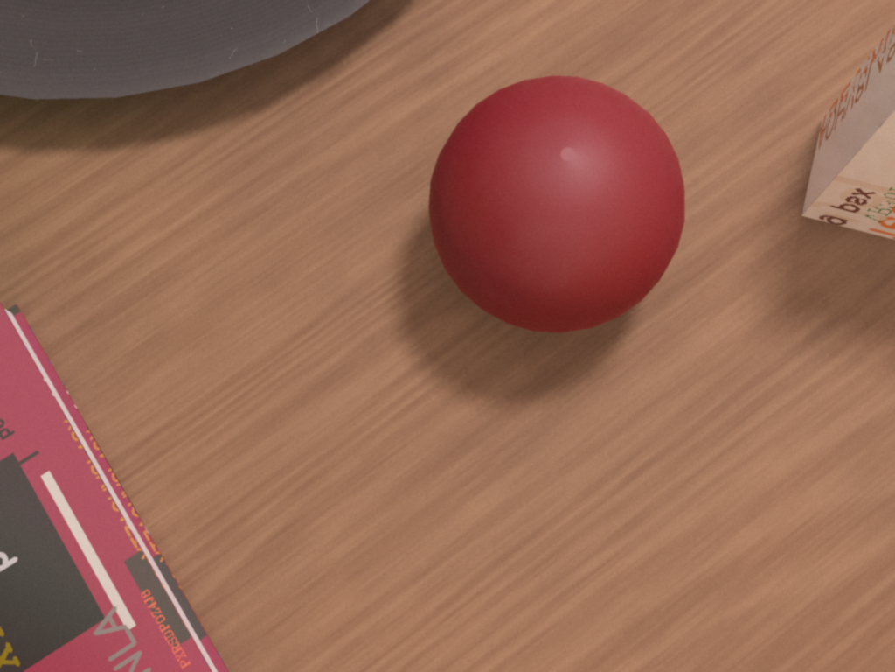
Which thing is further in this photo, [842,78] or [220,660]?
[842,78]

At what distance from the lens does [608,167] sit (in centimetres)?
21.4

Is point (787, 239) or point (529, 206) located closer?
point (529, 206)

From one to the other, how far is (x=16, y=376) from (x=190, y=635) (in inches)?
2.81

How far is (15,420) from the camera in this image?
0.799 feet

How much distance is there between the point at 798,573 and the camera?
9.82 inches

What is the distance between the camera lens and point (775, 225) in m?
0.270

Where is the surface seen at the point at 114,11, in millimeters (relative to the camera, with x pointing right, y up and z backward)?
(-84, 82, -273)

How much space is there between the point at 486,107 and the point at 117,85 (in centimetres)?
9.4

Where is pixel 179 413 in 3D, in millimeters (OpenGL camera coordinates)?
(-64, -19, -260)

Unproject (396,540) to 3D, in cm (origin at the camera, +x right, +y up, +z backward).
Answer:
(-1.2, -4.8, -25.2)

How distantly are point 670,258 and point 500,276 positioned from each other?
0.039 m

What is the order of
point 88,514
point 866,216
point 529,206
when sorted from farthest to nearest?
point 866,216
point 88,514
point 529,206

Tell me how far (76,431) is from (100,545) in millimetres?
32

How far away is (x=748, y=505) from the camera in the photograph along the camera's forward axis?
253 millimetres

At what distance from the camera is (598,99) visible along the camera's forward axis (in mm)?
222

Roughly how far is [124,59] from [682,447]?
0.540 ft

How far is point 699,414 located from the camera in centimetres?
25.9

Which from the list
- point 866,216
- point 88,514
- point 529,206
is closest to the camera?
point 529,206

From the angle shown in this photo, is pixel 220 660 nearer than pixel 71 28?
Yes

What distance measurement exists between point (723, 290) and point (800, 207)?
3.0cm

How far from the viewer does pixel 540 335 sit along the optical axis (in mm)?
264

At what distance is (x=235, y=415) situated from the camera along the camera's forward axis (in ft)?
0.851
